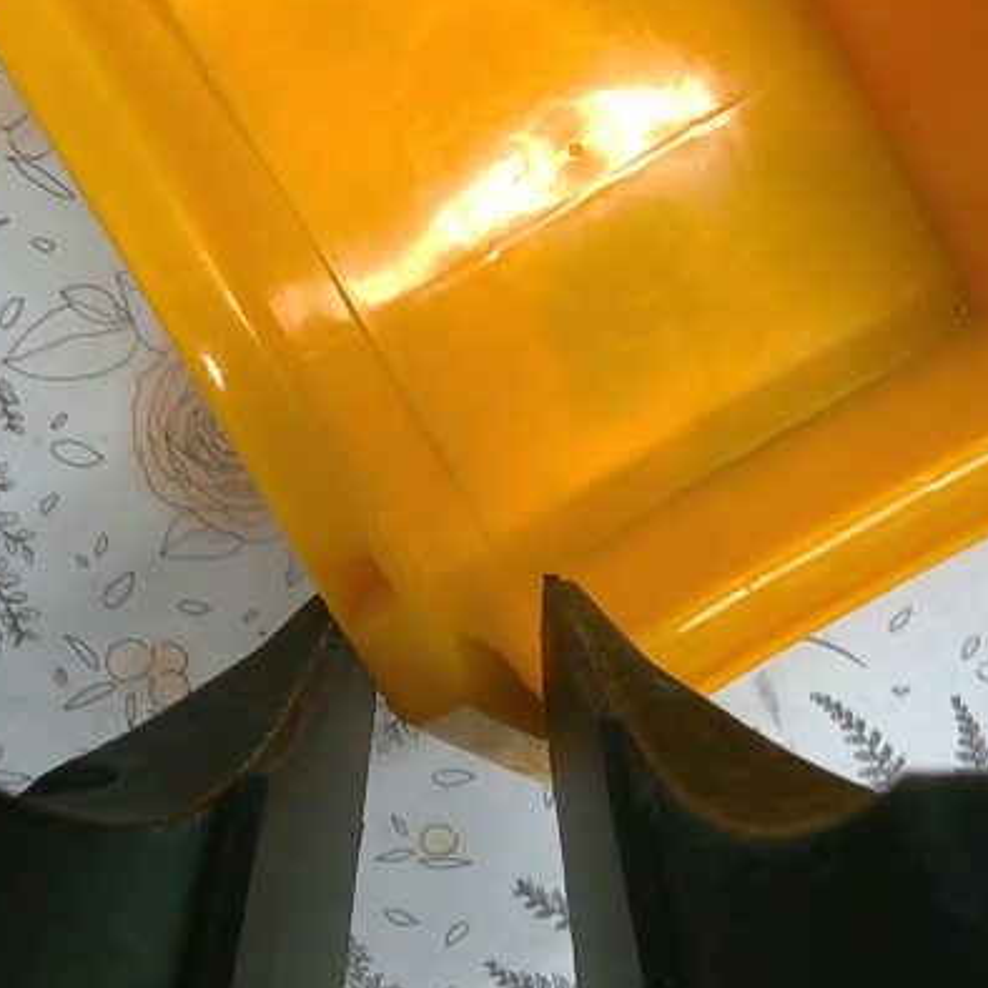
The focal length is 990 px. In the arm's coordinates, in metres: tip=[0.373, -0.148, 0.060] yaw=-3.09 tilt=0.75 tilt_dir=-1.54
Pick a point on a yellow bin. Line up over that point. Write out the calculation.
Yellow bin: at (698, 244)
Going straight down, the gripper lands at: (460, 599)
Offset right in the picture ~ 0.043 m
Offset up in the picture ~ 0.056 m
Picture right, in the arm's axes = (cos(yaw), sin(yaw)) = (cos(-3.09), sin(-3.09)) = (-0.999, -0.052)
Picture up, in the arm's axes = (-sin(yaw), cos(yaw)) = (0.052, -0.999)
Move = offset right * picture right + offset up * picture up = 0.043 * (-0.999, -0.052) + 0.056 * (0.052, -0.999) = (-0.040, -0.058) m
New position = tip + move = (0.373, -0.148) + (-0.040, -0.058) = (0.333, -0.206) m
Distance to move = sqrt((-0.040)**2 + (-0.058)**2) = 0.070 m
Lined up already (within 0.02 m)? 0.070 >= 0.02, so no
